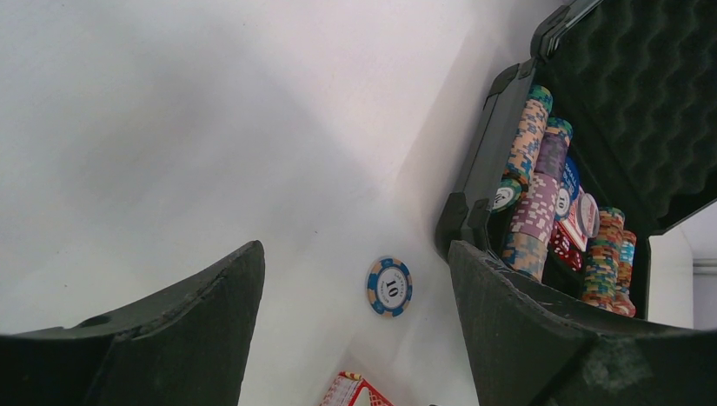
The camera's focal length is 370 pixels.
Let me know how far beyond the surface at (128, 27) the surface at (600, 214) sits along the viewing direction. Report lengths in millimeters.
Answer: Roughly 255 mm
Estimate how far from the lens the surface at (258, 365) is. Report lengths in millimeters.
Answer: Roughly 195 mm
Please report how much more distance separates the camera from the surface at (81, 246) than from the surface at (571, 376). Report lengths in millimeters.
Answer: Roughly 92 mm
What is the Euclidean distance between the surface at (281, 237) and the surface at (81, 246) (millimeters)?
Answer: Roughly 92 mm
Please verify whether the lens is less than 100 mm from the surface at (281, 237).
Answer: No
